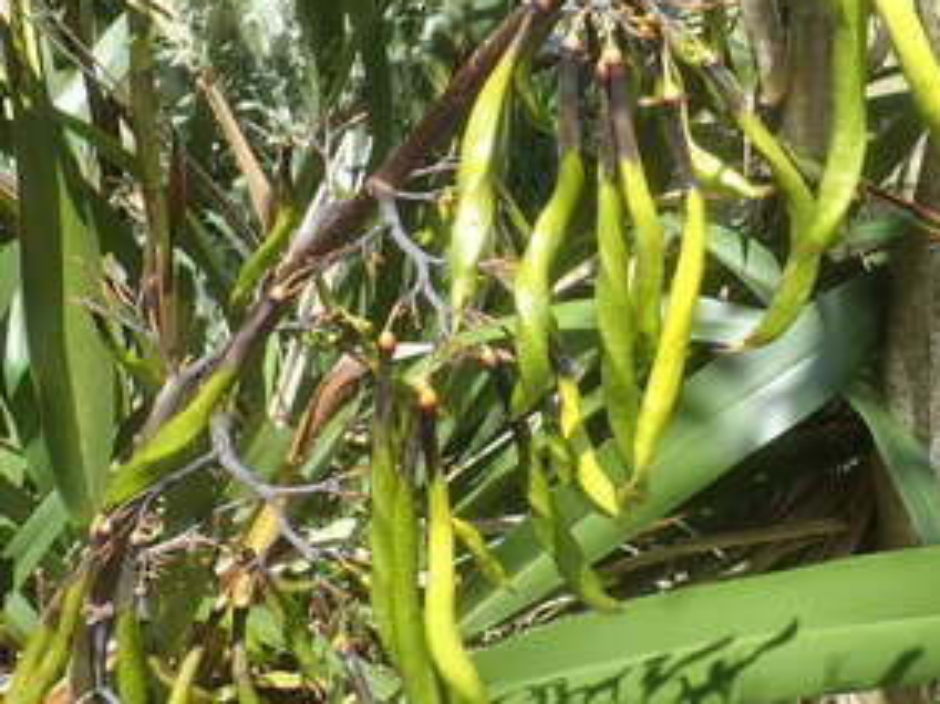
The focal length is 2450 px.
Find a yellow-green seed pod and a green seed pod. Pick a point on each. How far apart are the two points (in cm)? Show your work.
Yellow-green seed pod: pixel (915, 41), depth ≈ 72.2 cm
Green seed pod: pixel (616, 290), depth ≈ 75.1 cm
Difference in the image plane ≈ 11.8 cm
Depth difference = 75.1 − 72.2 = 2.9 cm
Distance = √(difference in the image plane² + depth difference²) = √(11.8² + 2.9²) = 12.2 cm
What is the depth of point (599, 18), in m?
0.789
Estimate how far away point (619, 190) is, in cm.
76.1
